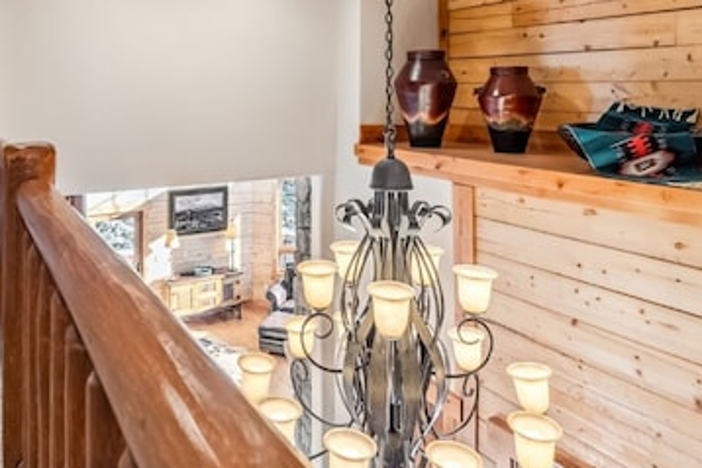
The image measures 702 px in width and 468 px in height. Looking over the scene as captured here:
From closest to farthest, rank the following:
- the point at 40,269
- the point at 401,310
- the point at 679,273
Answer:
the point at 40,269 → the point at 401,310 → the point at 679,273

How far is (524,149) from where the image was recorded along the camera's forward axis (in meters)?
3.63

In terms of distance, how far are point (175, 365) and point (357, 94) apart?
3.76m

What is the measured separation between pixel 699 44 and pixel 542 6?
919 millimetres

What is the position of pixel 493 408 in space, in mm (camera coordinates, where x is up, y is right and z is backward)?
(-934, 746, -3761)

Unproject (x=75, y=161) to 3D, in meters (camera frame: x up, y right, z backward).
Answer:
(0.39, -1.48, -3.44)

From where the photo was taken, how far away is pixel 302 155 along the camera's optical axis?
4.27 metres

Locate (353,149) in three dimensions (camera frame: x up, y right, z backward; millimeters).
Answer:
(524, 8, -4176)

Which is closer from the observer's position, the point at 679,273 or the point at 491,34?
the point at 679,273

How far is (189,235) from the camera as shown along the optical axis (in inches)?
250

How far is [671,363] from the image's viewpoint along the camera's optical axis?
2986 millimetres

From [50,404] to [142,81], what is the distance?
9.59 ft

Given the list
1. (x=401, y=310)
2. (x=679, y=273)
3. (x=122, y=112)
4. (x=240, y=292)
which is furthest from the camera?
(x=240, y=292)

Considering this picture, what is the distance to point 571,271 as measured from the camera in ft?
11.1

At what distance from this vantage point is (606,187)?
2785 mm

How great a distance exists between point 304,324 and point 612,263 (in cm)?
163

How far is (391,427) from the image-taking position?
2.14 metres

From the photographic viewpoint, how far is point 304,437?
518cm

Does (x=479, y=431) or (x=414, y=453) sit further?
(x=479, y=431)

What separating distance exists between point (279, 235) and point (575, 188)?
3.10 m

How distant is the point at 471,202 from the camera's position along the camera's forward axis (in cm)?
390

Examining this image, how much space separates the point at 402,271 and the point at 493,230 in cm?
169
